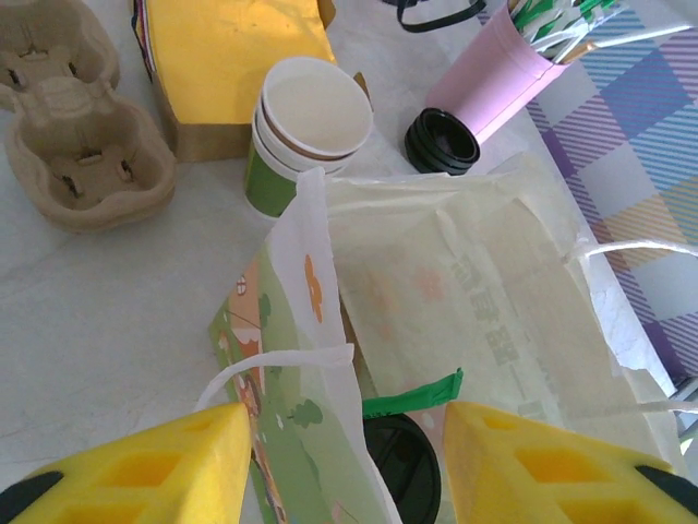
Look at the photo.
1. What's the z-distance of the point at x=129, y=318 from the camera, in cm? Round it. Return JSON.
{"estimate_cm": 35}
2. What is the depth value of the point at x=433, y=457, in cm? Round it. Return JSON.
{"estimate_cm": 27}
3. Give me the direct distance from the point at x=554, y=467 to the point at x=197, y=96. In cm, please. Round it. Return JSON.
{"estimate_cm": 43}
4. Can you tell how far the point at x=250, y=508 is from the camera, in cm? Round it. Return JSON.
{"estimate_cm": 33}
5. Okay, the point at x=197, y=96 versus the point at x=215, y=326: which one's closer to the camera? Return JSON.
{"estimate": "point at x=215, y=326"}
